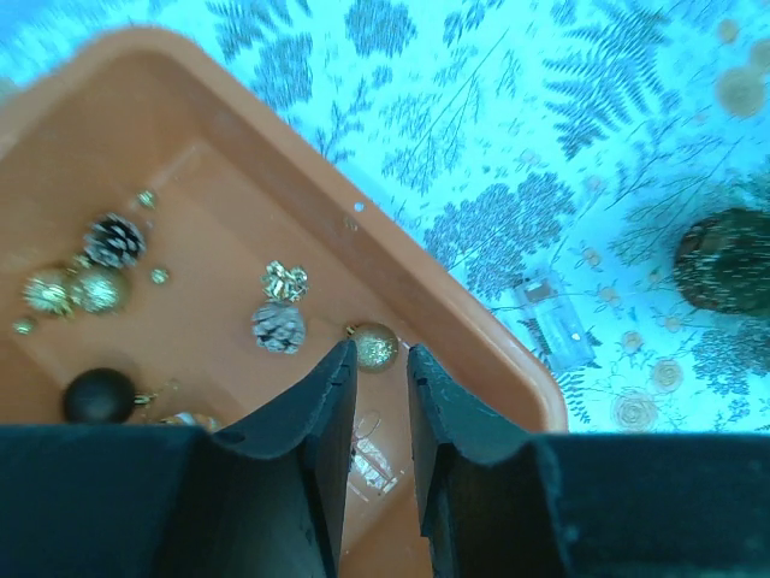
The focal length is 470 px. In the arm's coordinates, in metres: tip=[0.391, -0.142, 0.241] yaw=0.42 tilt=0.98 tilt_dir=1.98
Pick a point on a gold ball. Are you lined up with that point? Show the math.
Gold ball: at (374, 347)
Spot straight below the gripper: (377, 349)
Offset right in the picture ≈ -0.002 m
Offset up in the picture ≈ 0.001 m
Picture right, in the arm's axes = (cos(yaw), sin(yaw)) = (cos(0.42), sin(0.42)) = (0.913, 0.408)
Picture up, in the arm's axes = (-sin(yaw), cos(yaw)) = (-0.408, 0.913)
Move = offset right × picture right + offset up × picture up = -0.002 × (0.913, 0.408) + 0.001 × (-0.408, 0.913) = (-0.002, 0.000) m
Goal = tip + move = (0.391, -0.142) + (-0.002, 0.000) = (0.389, -0.142) m
Distance to move = √((-0.002)² + 0.000²) = 0.002 m
Lined up (within 0.02 m)? 0.002 < 0.02, so yes
